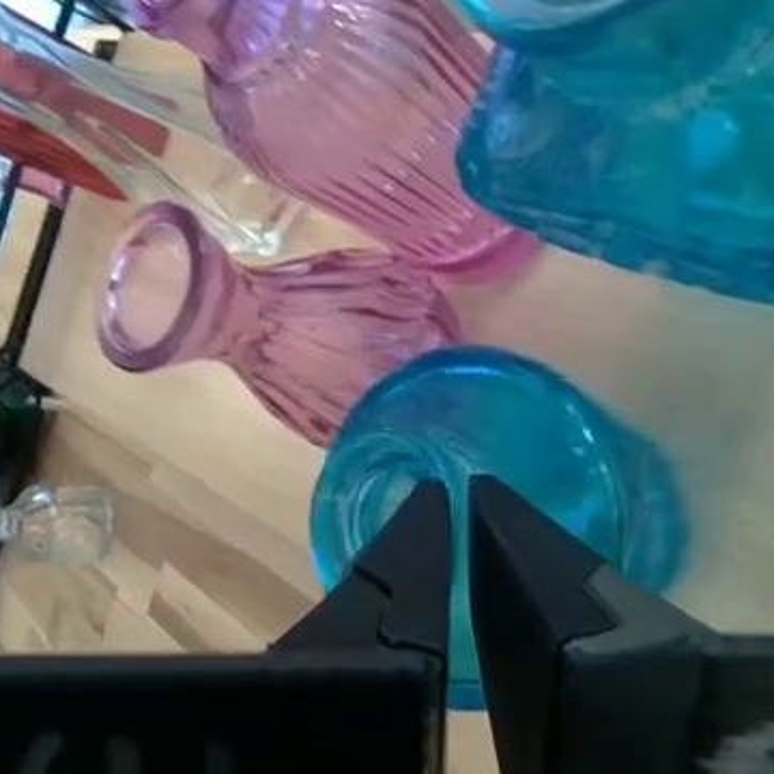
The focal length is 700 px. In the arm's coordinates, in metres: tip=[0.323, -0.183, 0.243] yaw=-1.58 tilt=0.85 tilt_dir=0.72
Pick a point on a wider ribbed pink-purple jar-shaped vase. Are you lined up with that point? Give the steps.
Wider ribbed pink-purple jar-shaped vase: pixel (340, 76)
Where the gripper would land, going straight down: (656, 526)
Gap right in the image ≈ -0.028 m
Gap up in the image ≈ 0.092 m
Image right, in the arm's axes = (cos(yaw), sin(yaw)) = (cos(-1.58), sin(-1.58)) = (-0.009, -1.000)
Image up, in the arm's axes = (-sin(yaw), cos(yaw)) = (1.000, -0.009)
Move = gap right × image right + gap up × image up = -0.028 × (-0.009, -1.000) + 0.092 × (1.000, -0.009) = (0.092, 0.027) m
Target = tip + move = (0.323, -0.183) + (0.092, 0.027) = (0.415, -0.156) m
Distance to move = √(0.092² + 0.027²) = 0.096 m
Lined up (within 0.02 m)? 0.096 ≥ 0.02, so no
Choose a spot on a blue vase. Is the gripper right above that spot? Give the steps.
Blue vase: pixel (689, 125)
Where the gripper would land, going straight down: (656, 526)
Gap right in the image ≈ 0.038 m
Gap up in the image ≈ 0.055 m
Image right, in the arm's axes = (cos(yaw), sin(yaw)) = (cos(-1.58), sin(-1.58)) = (-0.009, -1.000)
Image up, in the arm's axes = (-sin(yaw), cos(yaw)) = (1.000, -0.009)
Move = gap right × image right + gap up × image up = 0.038 × (-0.009, -1.000) + 0.055 × (1.000, -0.009) = (0.055, -0.038) m
Target = tip + move = (0.323, -0.183) + (0.055, -0.038) = (0.378, -0.221) m
Distance to move = √(0.055² + (-0.038)²) = 0.067 m
Lined up (within 0.02 m)? 0.067 ≥ 0.02, so no
